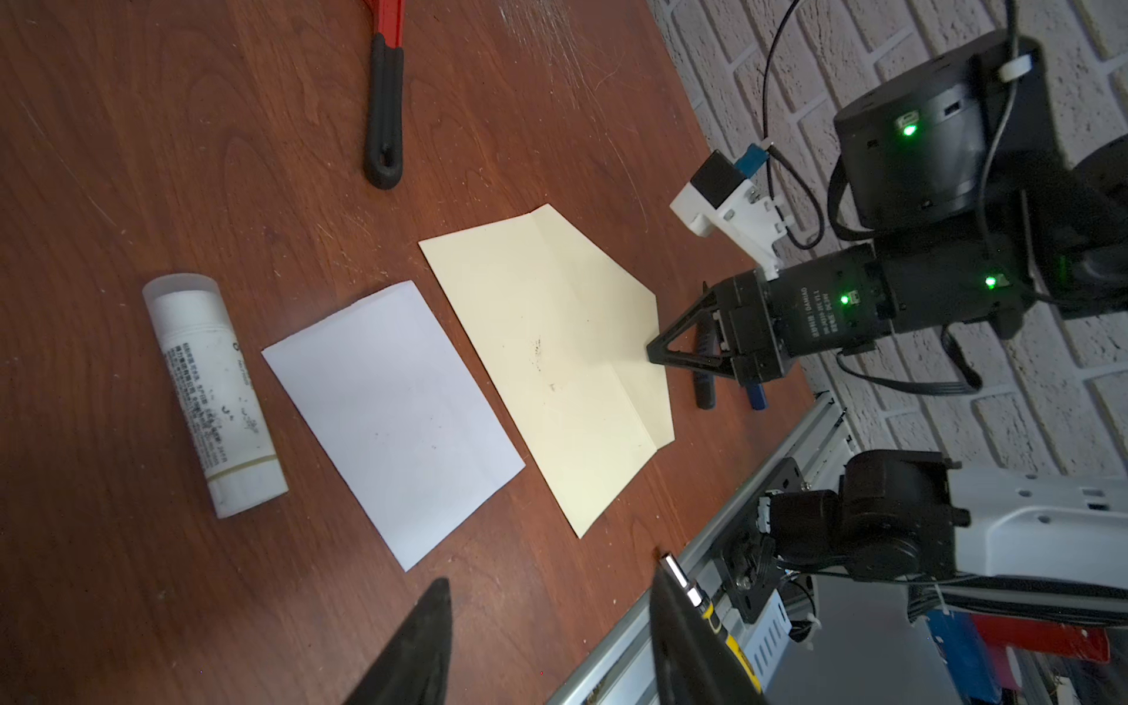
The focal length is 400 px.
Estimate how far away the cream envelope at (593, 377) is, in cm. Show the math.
True size: about 22.1 cm
Edge pixels: (509, 219), (642, 467)
Size in pixels = sqrt((642 - 509)^2 + (467 - 219)^2) = 281 px
Distance from the camera = focal length * true size / size in pixels = 400 * 22.1 / 281 = 31.5 cm
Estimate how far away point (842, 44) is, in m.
0.51
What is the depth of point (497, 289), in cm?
29.6
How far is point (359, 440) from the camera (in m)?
0.21
